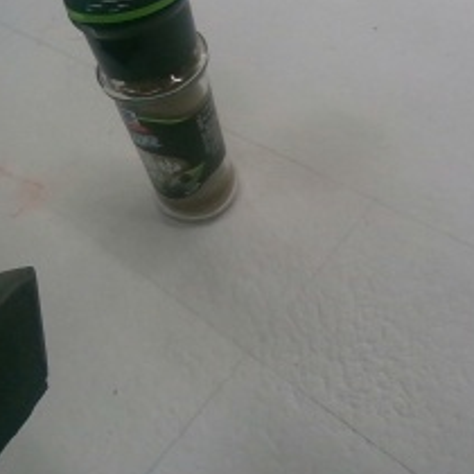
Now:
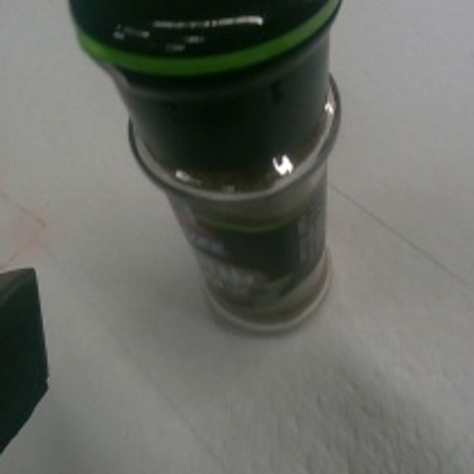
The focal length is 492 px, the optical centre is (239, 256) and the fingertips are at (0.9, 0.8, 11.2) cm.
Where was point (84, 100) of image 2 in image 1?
[60, 107]
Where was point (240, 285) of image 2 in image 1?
[173, 174]
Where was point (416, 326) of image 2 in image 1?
[295, 204]
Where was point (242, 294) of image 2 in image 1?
[176, 183]
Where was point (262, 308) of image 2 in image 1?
[191, 196]
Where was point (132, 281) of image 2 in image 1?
[107, 209]
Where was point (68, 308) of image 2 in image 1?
[65, 232]
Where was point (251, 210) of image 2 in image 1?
[166, 107]
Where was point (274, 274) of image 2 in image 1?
[192, 162]
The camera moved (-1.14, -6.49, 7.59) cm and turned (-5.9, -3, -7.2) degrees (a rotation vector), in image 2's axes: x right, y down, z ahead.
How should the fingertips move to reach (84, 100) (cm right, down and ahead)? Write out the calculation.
Same point in image 1: (60, 107)
Lens distortion: small
Without the rotation = (60, 107) rotated by (5.9, 3, 7.2) degrees = (106, 32)
Disparity in y = 32 - 100 = -68 px
Pixels from centre = 32 - 256 = -224 px
Depth = (focal length · move down - pixels from centre · move ahead) / disparity = (492 · (-6.49) - (-224) · 7.59) / (-68) = (-3193.08 - (-1700.16)) / (-68) = -1492.92 / (-68) = 22.0 cm
Right of the camera = (x - centre x) · depth / focal length = (84 - 239) · 22.0 / 492 = -6.9 cm
Down from the camera = (y - centre y) · depth / focal length = (100 - 256) · 22.0 / 492 = -7.0 cm
Offset = (right, down, depth) - fingertips = (-6.9, -7.0, 22.0) - (0.9, 0.8, 11.2) = (-7.8, -7.8, 10.8) cm
If I closed now, would that point be between the fingertips? no
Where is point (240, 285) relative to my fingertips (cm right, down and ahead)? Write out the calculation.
Same point in image 1: (173, 174)
Lens distortion: small
Without the rotation = (173, 174) rotated by (5.9, 3, 7.2) degrees = (212, 115)
Disparity in y = 115 - 285 = -170 px
Pixels from centre = 115 - 256 = -141 px
Depth = (focal length · move down - pixels from centre · move ahead) / disparity = (492 · (-6.49) - (-141) · 7.59) / (-170) = (-3193.08 - (-1070.19)) / (-170) = -2122.89 / (-170) = 12.5 cm
Right of the camera = (x - centre x) · depth / focal length = (240 - 239) · 12.5 / 492 = 0.0 cm
Down from the camera = (y - centre y) · depth / focal length = (285 - 256) · 12.5 / 492 = 0.7 cm
Offset = (right, down, depth) - fingertips = (0.0, 0.7, 12.5) - (0.9, 0.8, 11.2) = (-0.9, -0.1, 1.3) cm
If I closed now, would that point be between the fingertips? maybe
